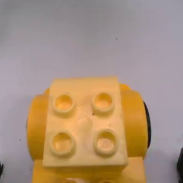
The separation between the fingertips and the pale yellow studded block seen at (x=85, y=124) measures 1.2 in.
